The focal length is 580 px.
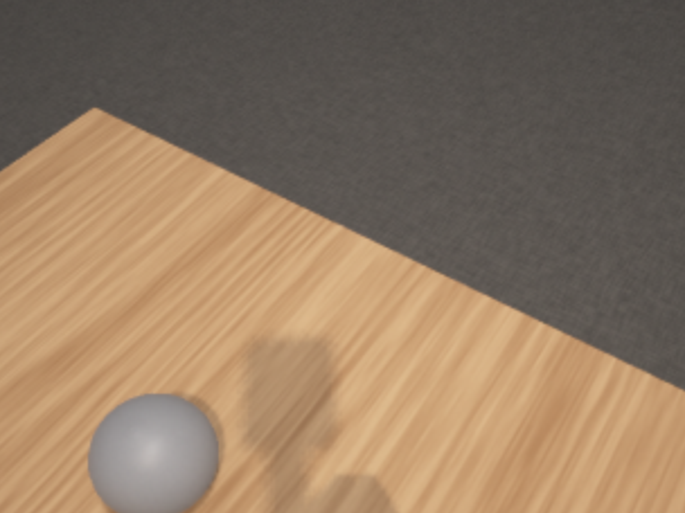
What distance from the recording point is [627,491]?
0.643 ft

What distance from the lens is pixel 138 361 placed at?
0.795 ft

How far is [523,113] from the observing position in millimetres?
1565

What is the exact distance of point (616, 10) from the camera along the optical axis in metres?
1.870

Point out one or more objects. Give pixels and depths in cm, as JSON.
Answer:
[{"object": "ball", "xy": [154, 457], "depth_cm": 17.2}]

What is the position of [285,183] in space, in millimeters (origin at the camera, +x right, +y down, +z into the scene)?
(-141, -171, 1437)

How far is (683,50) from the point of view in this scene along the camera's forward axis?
1.711 m

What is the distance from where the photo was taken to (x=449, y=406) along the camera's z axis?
0.221 metres

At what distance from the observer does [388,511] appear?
195mm

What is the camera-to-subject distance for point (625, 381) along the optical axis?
225 mm

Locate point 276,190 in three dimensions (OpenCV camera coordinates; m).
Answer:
(-0.162, -0.153, 1.423)
